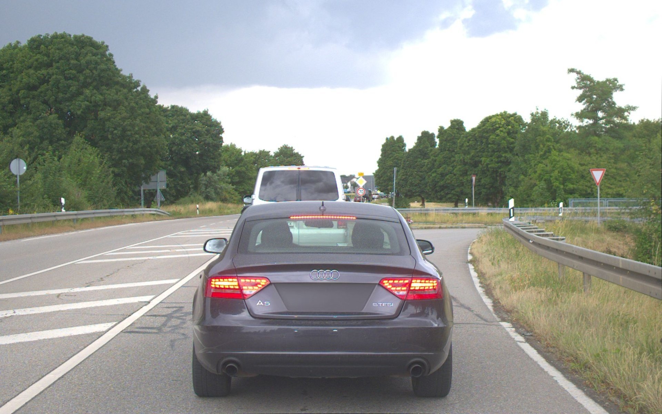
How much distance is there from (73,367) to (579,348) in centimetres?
438

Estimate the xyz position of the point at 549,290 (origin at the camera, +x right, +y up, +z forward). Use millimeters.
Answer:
(2701, -1066, 14436)

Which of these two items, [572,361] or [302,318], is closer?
[302,318]

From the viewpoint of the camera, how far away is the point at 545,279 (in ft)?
55.0

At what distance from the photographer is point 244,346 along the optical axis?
7.47m

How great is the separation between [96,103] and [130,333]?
64.9 meters

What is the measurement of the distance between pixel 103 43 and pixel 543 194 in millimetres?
31062

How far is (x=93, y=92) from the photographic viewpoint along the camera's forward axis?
76144 millimetres

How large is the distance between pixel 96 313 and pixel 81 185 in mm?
42121

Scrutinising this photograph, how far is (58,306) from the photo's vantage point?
1504 cm

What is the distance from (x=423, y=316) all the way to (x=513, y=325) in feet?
19.7

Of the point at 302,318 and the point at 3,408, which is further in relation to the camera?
the point at 3,408

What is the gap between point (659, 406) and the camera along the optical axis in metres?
7.53

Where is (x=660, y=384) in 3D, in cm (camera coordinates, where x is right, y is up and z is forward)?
(223, -121, 794)

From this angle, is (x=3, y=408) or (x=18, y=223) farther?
(x=18, y=223)

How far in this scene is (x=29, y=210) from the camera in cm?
4270

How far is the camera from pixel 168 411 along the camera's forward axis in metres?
7.93

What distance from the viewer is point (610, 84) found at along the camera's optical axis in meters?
79.9

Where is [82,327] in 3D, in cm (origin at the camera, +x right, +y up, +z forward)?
(-267, -134, 1280)

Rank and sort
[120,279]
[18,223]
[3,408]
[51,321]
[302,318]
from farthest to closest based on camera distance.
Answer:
[18,223] > [120,279] > [51,321] > [3,408] > [302,318]

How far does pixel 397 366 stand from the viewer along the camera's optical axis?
743cm

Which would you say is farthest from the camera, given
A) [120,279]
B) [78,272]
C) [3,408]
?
[78,272]

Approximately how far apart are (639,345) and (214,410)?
3956mm
